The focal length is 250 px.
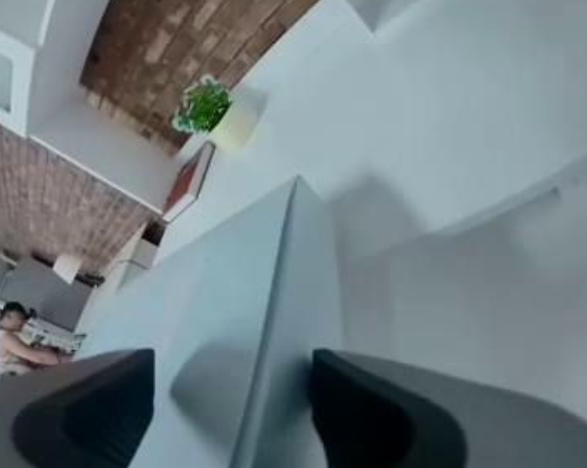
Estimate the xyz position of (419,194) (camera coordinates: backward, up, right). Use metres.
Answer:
(-0.223, 0.034, 0.113)

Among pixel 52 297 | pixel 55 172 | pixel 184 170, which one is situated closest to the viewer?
pixel 184 170

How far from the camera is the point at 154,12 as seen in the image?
48.7 cm

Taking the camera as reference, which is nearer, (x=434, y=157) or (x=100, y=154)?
(x=434, y=157)

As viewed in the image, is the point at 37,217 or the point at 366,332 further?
the point at 37,217

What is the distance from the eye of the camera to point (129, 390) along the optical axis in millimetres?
62

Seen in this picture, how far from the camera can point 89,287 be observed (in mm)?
1933

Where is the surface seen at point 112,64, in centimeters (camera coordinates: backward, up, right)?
(-57.7, 56.8, -55.5)

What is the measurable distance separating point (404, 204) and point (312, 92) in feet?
1.110

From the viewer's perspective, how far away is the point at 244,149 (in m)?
0.568

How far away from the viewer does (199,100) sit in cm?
51.1

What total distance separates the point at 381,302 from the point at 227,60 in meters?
0.756

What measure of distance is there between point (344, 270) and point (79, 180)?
1389 mm

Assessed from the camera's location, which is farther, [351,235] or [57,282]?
[57,282]

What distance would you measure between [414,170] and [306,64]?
474mm

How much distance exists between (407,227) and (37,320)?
278.7 centimetres

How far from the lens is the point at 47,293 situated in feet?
5.220

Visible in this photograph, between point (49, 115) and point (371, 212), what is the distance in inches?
34.55

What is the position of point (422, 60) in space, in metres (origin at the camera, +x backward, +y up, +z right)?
(-0.284, 0.217, 0.178)

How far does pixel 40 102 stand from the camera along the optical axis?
398 millimetres

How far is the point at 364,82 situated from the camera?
35.4 cm

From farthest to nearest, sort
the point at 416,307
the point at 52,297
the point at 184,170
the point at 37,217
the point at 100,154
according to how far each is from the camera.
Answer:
the point at 52,297 → the point at 37,217 → the point at 184,170 → the point at 100,154 → the point at 416,307

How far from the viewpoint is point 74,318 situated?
5.560 feet
